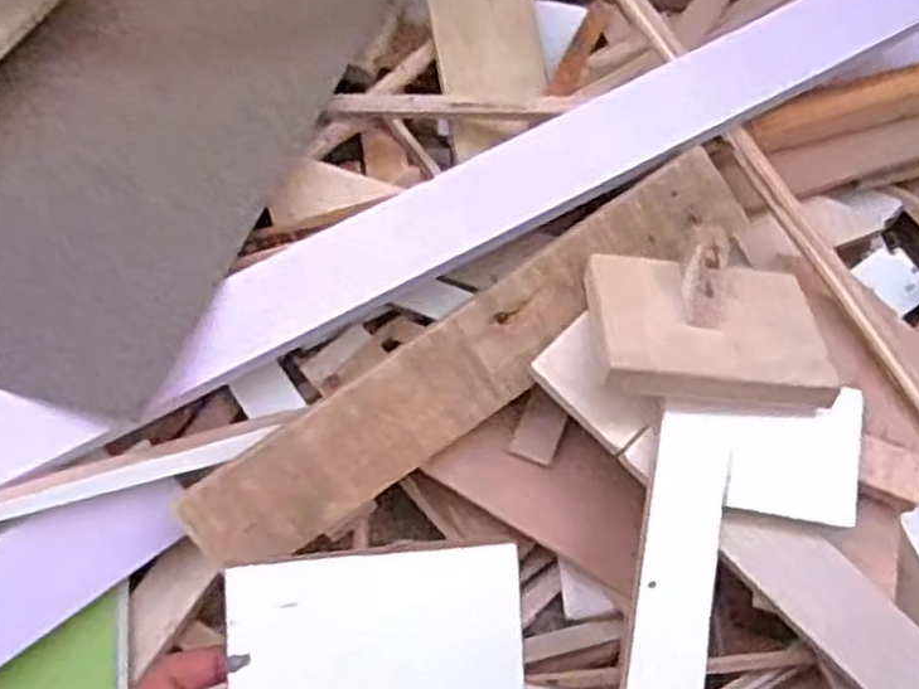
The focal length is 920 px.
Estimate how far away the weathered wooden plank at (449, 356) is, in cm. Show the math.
Endpoints: (200, 550), (730, 189)
Real span ≈ 36.7 cm
Apparent span = √((730 - 200)² + (550 - 189)²) = 641 px
Depth = focal length · real span / apparent span = 920 · 36.7 / 641 = 52.7 cm
